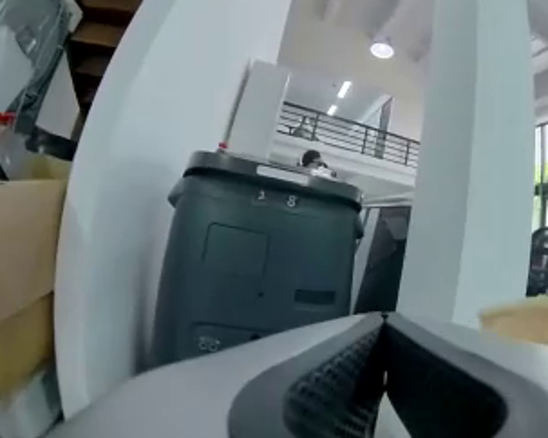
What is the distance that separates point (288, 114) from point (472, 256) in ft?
20.09

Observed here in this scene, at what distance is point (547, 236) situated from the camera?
103.6 centimetres

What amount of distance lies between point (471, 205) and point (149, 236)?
998 millimetres

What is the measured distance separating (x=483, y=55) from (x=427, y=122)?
240mm

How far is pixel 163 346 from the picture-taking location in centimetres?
76.3

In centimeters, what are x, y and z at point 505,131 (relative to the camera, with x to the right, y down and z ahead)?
(48.4, -18.5, 42.2)

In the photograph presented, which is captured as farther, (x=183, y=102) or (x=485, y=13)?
(x=183, y=102)

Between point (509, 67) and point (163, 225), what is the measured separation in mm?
1259

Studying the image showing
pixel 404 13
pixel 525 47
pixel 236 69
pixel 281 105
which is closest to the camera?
pixel 525 47

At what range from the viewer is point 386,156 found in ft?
18.85

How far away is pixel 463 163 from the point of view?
0.45 meters

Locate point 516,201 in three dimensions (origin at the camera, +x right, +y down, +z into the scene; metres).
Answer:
(0.499, -0.022, 0.423)

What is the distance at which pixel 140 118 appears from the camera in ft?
2.43

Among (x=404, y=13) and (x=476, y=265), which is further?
(x=404, y=13)

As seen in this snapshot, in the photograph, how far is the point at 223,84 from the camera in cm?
139.4

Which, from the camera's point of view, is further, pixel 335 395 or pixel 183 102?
pixel 183 102

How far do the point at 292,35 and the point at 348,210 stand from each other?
16.728 feet

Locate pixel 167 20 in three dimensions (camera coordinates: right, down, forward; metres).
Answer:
(-0.326, -0.507, 0.659)

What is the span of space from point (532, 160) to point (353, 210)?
514 millimetres

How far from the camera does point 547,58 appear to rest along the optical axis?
281.8cm

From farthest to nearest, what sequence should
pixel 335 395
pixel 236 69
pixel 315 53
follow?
pixel 315 53 → pixel 236 69 → pixel 335 395

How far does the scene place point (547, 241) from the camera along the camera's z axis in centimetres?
102.8

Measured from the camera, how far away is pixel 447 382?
0.211 feet
